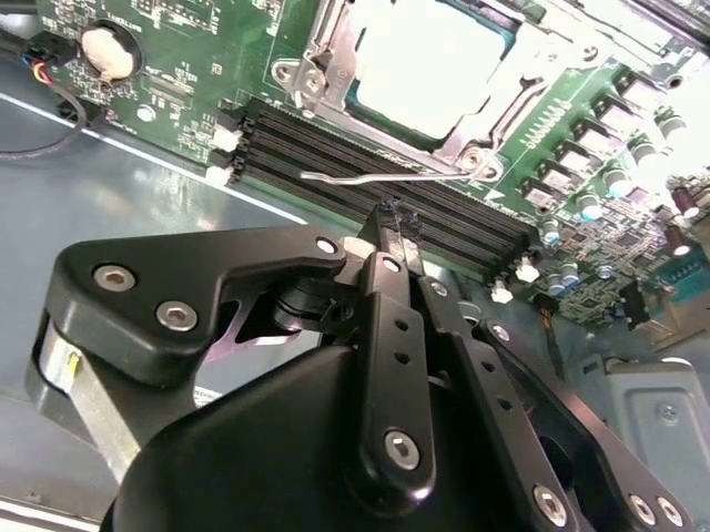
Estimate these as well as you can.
Could you estimate how far the loose lever at <377, 176> is from the camera?
Answer: ~196 millimetres
Checking: how far is the point at <335, 458> from my camera right now?
Answer: ~64 millimetres
If you stretched a string from the chip at <427, 57> straight to the point at <436, 165>, how long would it be?
Answer: ~48 millimetres
Guess how far the chip at <427, 57> is from the lens.
Answer: ~149 millimetres
The point at <436, 165> or the point at <29, 463>: which one is farther away from the camera?
Answer: The point at <436, 165>
is the point at <662, 402> closer than 100 millimetres to the camera
Answer: No
How far from the camera would you say the point at <707, 255> is?
Answer: ~178 millimetres
